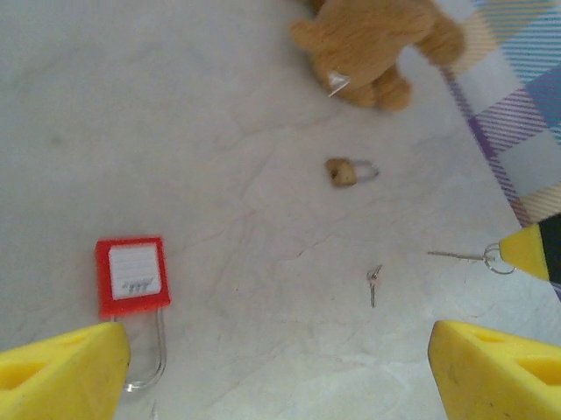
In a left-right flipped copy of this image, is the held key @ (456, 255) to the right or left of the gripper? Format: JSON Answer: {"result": "left"}
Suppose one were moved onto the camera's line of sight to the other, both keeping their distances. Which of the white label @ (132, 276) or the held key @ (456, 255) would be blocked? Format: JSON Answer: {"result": "the held key"}
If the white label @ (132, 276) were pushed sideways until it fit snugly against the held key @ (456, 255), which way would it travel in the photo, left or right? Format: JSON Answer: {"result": "right"}
